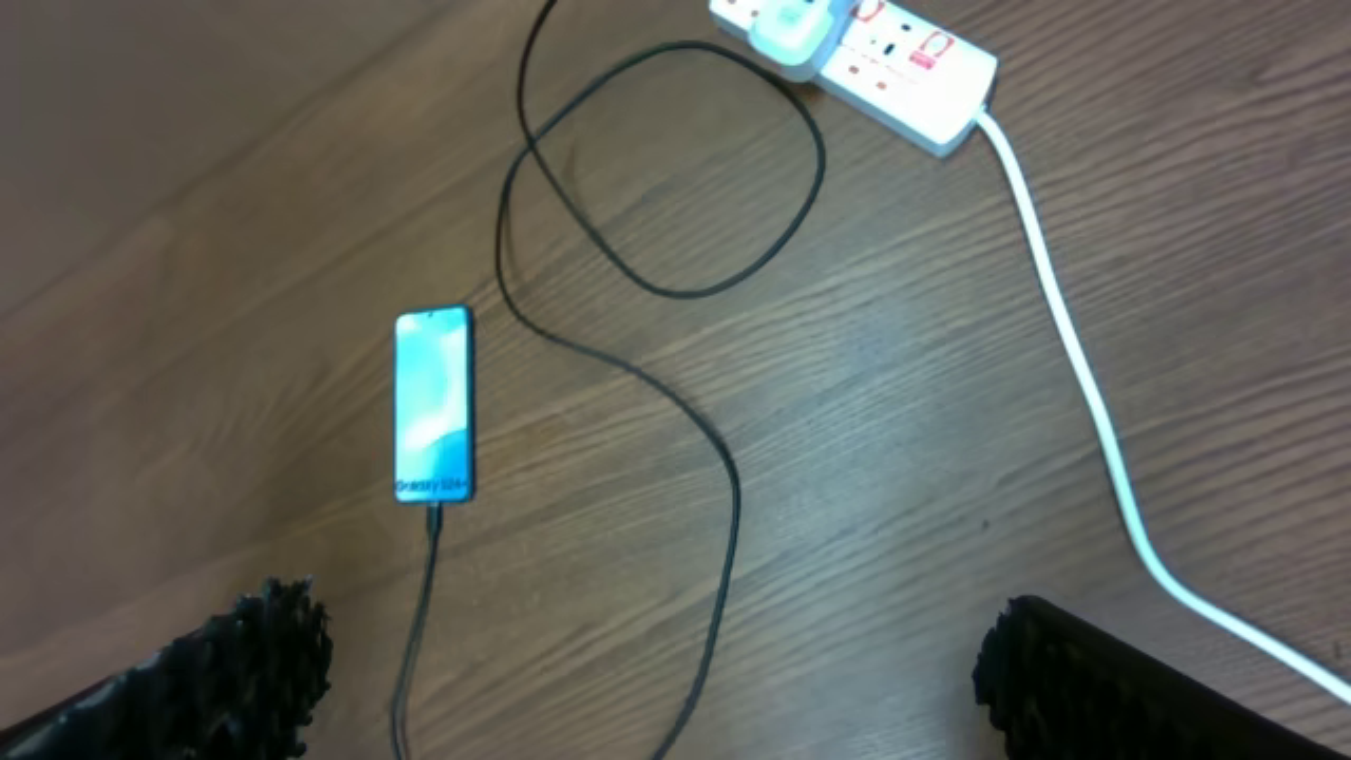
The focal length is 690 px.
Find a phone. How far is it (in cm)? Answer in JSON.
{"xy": [433, 334], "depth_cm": 56.3}
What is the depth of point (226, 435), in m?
0.645
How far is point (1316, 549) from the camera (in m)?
0.361
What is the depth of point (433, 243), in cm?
58.6
